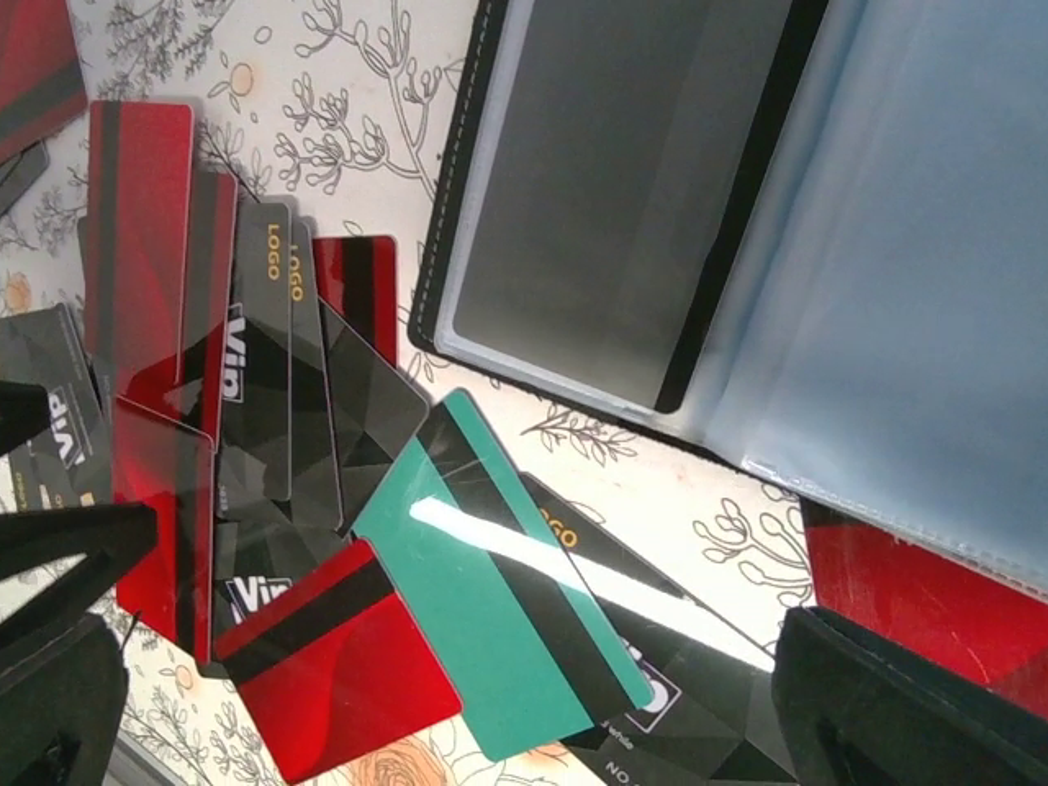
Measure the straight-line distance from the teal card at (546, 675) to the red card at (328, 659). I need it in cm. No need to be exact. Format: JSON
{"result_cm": 7}
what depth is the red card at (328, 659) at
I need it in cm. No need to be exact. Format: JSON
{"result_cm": 21}
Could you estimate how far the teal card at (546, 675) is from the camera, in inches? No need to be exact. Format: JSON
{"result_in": 7}
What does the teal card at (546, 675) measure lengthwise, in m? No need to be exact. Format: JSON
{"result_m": 0.08}
